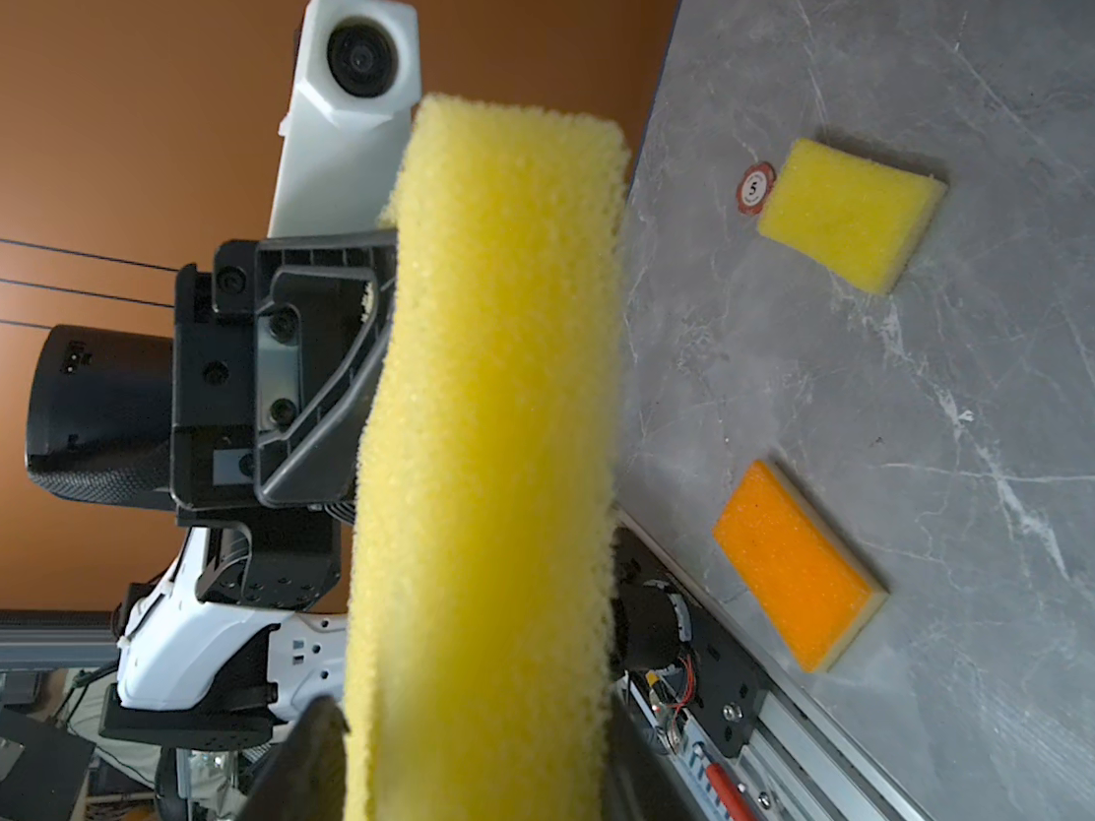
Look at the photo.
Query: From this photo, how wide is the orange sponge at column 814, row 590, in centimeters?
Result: roughly 6.9 centimeters
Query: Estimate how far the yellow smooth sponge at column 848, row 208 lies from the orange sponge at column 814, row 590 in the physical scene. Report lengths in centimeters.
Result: roughly 23.4 centimeters
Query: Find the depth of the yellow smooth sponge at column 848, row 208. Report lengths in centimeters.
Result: roughly 43.8 centimeters
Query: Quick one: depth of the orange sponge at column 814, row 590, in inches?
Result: roughly 16.7 inches
